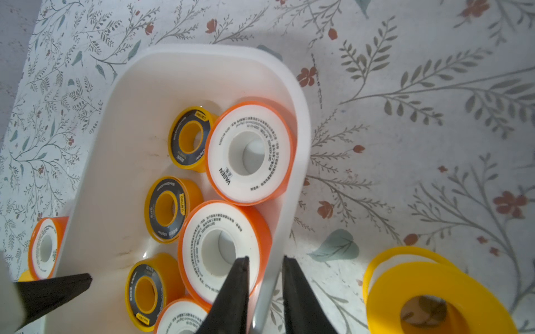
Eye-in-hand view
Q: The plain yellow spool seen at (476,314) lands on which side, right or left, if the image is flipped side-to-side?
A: Left.
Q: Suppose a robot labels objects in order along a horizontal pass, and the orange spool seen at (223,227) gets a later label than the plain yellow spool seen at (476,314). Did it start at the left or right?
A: Right.
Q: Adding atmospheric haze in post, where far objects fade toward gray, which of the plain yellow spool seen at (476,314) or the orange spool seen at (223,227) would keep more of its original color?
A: The plain yellow spool.
